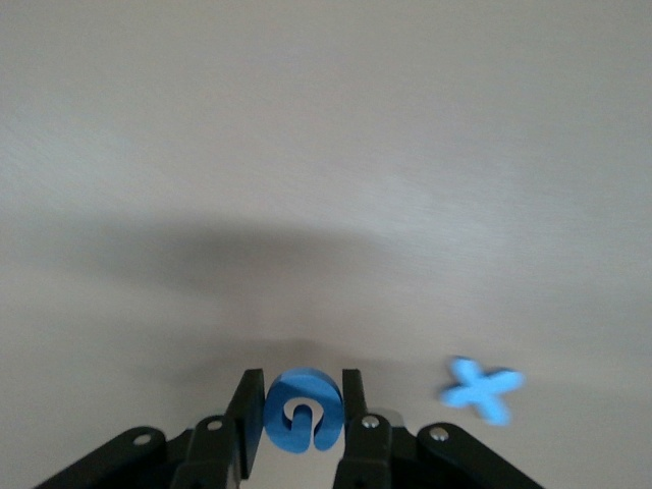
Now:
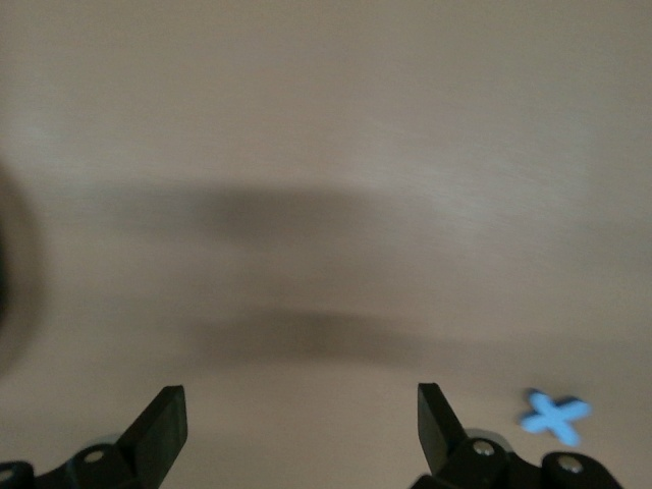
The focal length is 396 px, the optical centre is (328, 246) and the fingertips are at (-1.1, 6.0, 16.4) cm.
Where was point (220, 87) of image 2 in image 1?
out of view
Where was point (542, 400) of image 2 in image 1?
[470, 370]
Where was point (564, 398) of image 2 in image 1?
[496, 368]
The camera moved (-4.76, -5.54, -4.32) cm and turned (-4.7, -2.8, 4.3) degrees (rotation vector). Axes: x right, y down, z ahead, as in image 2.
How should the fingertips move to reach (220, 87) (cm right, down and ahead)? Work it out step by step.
Match in image 1: out of view, so can't triangulate
Depth by eye ≈ 23.4 cm
Right of the camera = (x - centre x) * depth / focal length = (220 - 328) * 23.4 / 396 = -6.4 cm
Down from the camera = (y - centre y) * depth / focal length = (87 - 246) * 23.4 / 396 = -9.4 cm
From the fingertips = (right, down, depth) - fingertips = (-6.4, -9.4, 23.4) - (-1.1, 6.0, 16.4) = (-5.3, -15.4, 7.0) cm
Would the fingertips close on that exact spot? no
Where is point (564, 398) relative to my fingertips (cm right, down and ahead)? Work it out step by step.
Match in image 1: (496, 368)
Lens distortion: small
Without the rotation = (496, 368) rotated by (4.7, 2.8, -4.3) degrees = (523, 322)
Shift in y = 322 - 398 = -76 px
Pixels from centre = 322 - 246 = 76 px
Depth = (focal length * move down - pixels from centre * move ahead) / shift = (396 * (-5.54) - 76 * (-4.32)) / (-76) = (-2193.84 - (-328.32)) / (-76) = -1865.52 / (-76) = 24.5 cm
Right of the camera ≈ 14.8 cm
Down from the camera ≈ 9.6 cm
From the fingertips = (right, down, depth) - fingertips = (14.8, 9.6, 24.5) - (-1.1, 6.0, 16.4) = (15.9, 3.6, 8.1) cm
Would the fingertips close on that exact spot? no
